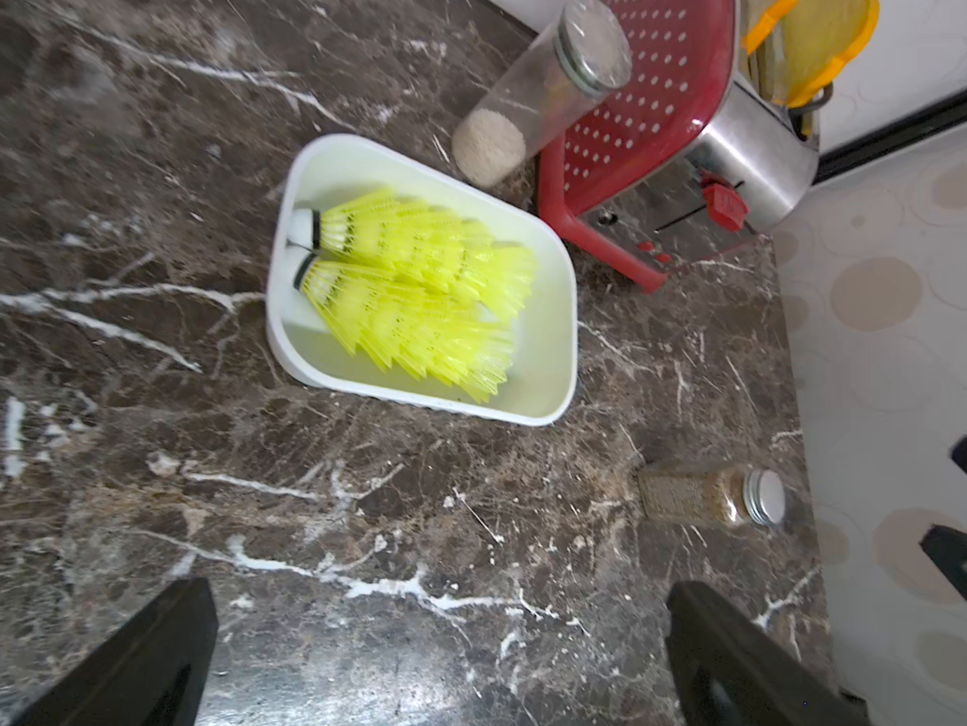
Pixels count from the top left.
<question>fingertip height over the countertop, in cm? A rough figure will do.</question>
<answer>24</answer>
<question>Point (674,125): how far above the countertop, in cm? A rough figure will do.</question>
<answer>15</answer>
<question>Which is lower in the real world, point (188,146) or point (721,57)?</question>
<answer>point (188,146)</answer>
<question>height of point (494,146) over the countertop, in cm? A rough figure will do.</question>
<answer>4</answer>
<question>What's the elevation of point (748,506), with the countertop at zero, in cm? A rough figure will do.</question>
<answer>10</answer>
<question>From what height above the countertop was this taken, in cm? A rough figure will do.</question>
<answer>33</answer>
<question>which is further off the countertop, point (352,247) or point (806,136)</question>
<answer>point (806,136)</answer>
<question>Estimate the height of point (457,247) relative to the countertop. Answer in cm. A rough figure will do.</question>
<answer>6</answer>
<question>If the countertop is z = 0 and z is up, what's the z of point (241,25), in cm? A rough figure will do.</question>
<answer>0</answer>
